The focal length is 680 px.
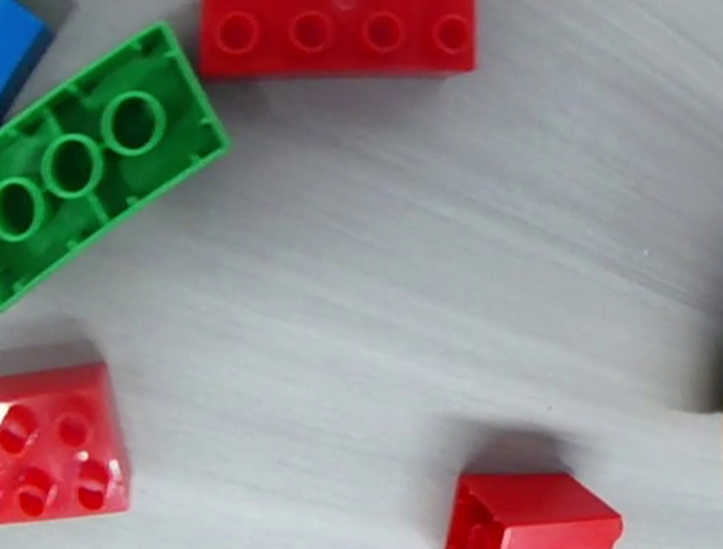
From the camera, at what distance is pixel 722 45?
19.3 centimetres

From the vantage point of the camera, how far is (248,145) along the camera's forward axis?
160 mm

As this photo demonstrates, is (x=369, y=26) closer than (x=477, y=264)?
Yes

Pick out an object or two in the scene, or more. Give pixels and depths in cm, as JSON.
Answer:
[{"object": "lone red brick", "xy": [532, 541], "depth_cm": 16.4}]

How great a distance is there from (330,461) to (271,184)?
0.244 feet

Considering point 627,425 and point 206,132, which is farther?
point 627,425

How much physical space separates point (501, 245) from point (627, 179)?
0.046 meters

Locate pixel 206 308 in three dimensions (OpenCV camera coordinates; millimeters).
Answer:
(-38, 8, 163)

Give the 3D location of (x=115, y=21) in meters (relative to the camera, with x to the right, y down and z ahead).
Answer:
(-0.061, -0.060, 0.146)

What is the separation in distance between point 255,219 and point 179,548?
0.091 m

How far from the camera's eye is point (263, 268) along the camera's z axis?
0.543 feet

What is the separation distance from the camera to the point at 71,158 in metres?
0.136

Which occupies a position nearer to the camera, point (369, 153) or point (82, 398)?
point (82, 398)

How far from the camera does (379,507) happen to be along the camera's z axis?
18.4cm

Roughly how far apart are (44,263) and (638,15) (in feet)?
0.584

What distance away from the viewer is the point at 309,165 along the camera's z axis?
6.49 inches

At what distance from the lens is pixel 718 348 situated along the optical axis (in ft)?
0.694

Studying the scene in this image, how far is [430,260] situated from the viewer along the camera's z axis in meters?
0.177
